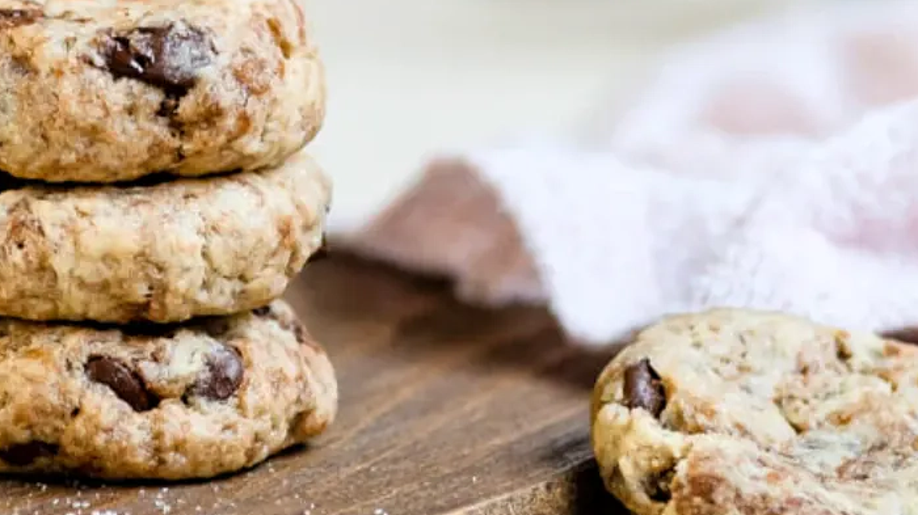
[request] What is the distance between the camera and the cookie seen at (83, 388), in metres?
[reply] about 0.44 m
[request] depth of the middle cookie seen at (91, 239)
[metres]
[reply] about 0.44 m
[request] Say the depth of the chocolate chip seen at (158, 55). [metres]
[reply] about 0.44 m
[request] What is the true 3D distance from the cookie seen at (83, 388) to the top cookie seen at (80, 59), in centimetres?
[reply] about 4 cm
